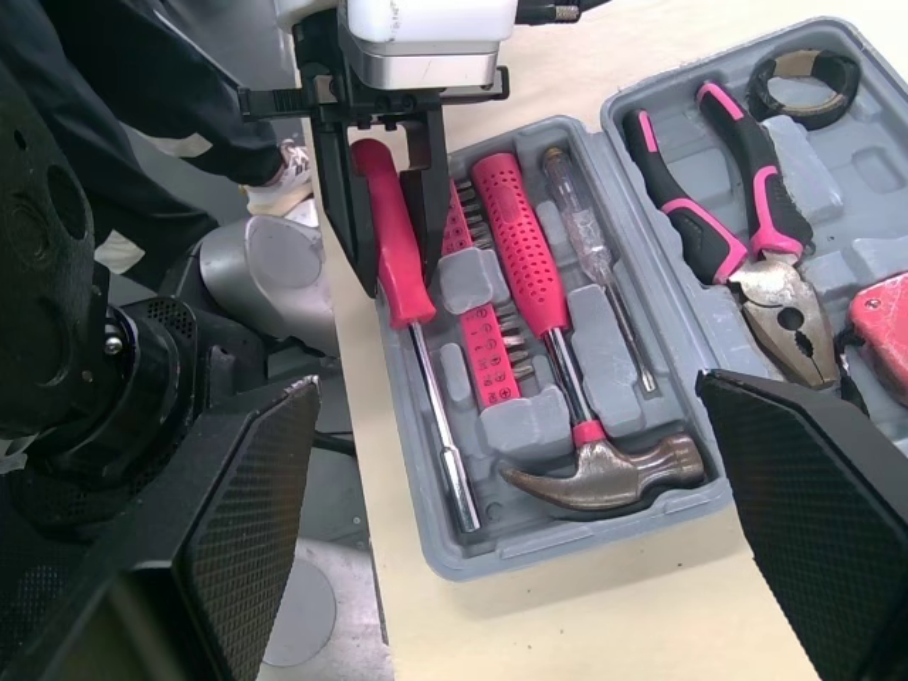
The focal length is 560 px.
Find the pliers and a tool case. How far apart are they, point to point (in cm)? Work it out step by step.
Pliers: at (786, 318), depth ≈ 21.5 cm
Tool case: at (691, 327), depth ≈ 22.3 cm
Offset in the image plane ≈ 3.4 cm
Depth offset = 22.3 - 21.5 = 0.8 cm
Distance = √(offset in the image plane² + depth offset²) = √(3.4² + 0.8²) = 3.5 cm
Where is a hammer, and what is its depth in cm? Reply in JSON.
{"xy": [613, 478], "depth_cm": 20.9}
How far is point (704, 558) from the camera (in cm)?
20.4
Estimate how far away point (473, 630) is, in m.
0.213
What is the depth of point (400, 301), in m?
0.232
